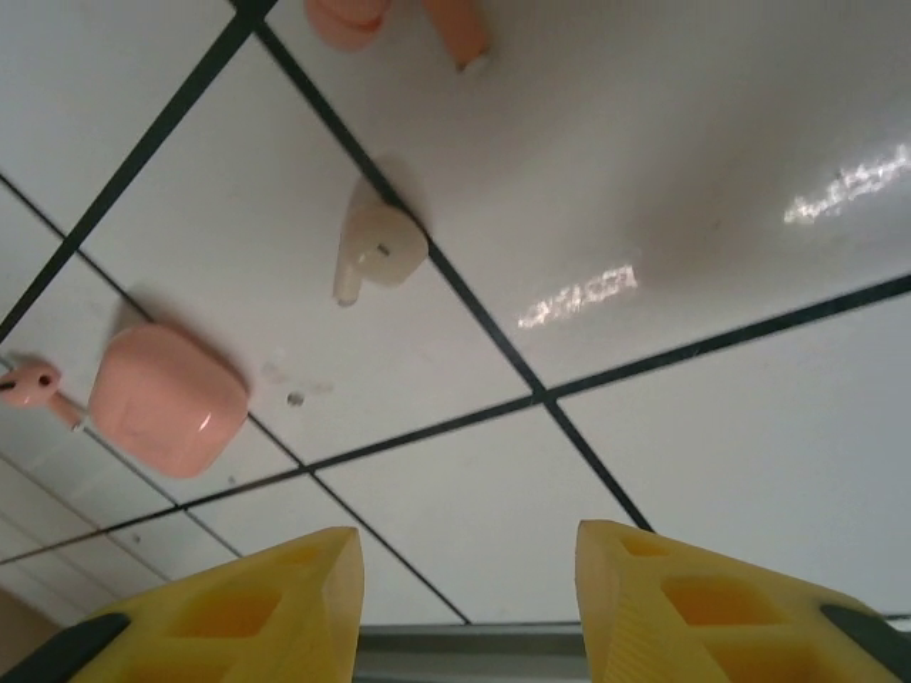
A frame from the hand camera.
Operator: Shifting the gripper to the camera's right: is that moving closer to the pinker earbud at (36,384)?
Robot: No
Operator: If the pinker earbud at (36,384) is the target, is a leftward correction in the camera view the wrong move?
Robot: No
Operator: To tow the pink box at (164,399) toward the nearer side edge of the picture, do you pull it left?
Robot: Yes
